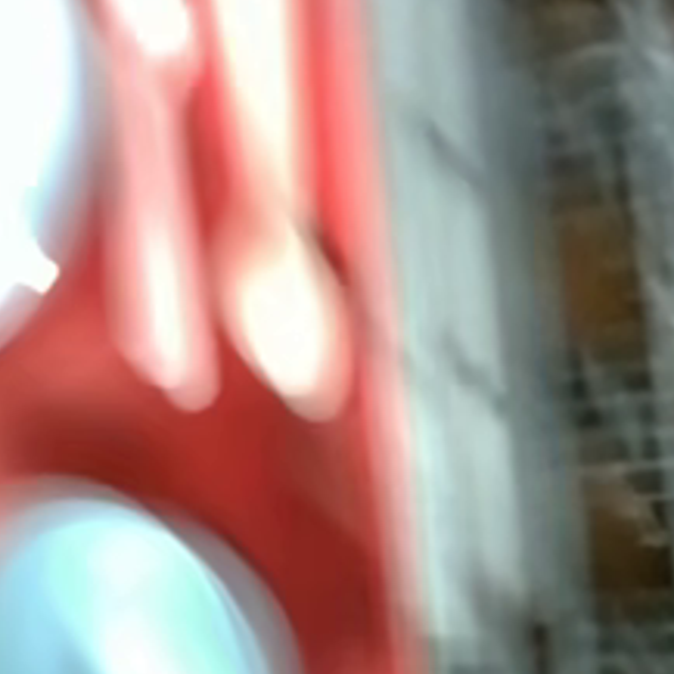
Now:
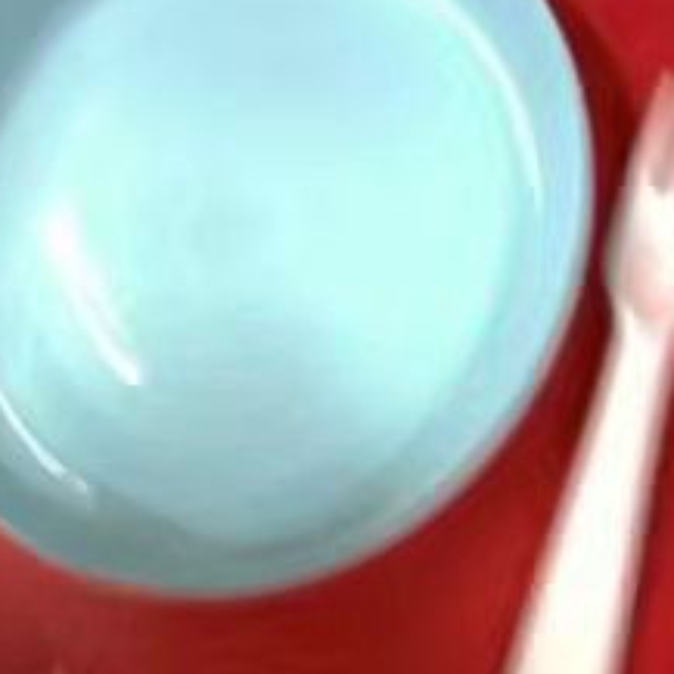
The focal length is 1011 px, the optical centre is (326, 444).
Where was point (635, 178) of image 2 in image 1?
out of view
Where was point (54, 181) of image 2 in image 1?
out of view
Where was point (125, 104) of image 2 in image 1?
out of view
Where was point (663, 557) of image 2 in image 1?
[209, 222]
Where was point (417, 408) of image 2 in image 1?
[54, 196]
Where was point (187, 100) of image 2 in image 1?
out of view
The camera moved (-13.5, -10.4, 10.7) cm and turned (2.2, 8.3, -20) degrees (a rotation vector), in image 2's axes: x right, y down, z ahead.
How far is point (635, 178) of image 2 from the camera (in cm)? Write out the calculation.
Match in image 1: out of view, so can't triangulate
Depth ≈ 23.0 cm
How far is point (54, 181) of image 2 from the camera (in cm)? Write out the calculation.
Match in image 1: out of view, so can't triangulate
Depth ≈ 27.9 cm
